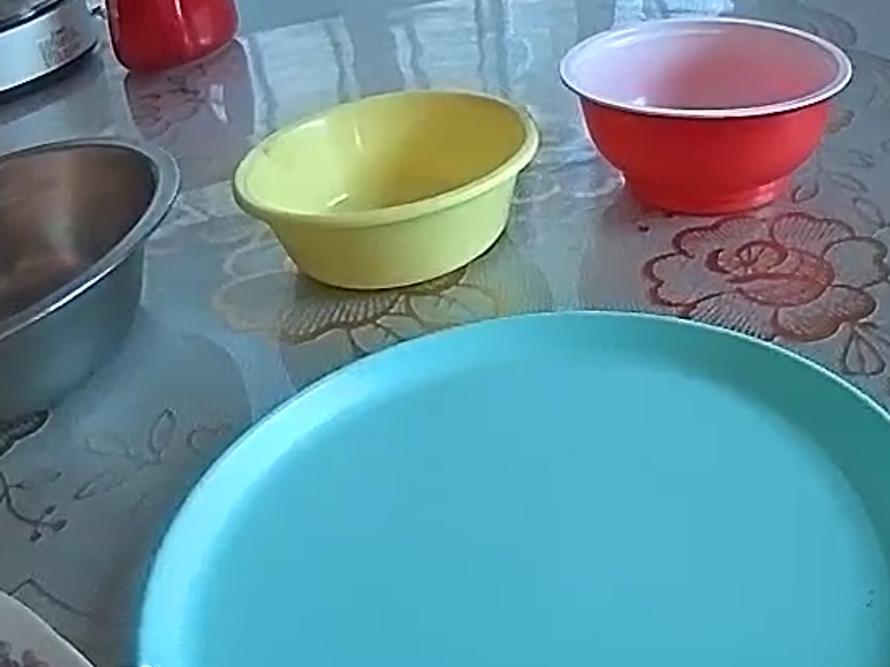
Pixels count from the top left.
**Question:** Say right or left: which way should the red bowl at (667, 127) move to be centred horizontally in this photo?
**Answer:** left

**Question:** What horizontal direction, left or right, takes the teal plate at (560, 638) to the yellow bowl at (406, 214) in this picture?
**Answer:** left

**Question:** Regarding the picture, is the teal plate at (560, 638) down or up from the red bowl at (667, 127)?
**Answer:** down

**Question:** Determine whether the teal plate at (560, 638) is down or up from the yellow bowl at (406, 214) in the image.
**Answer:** down

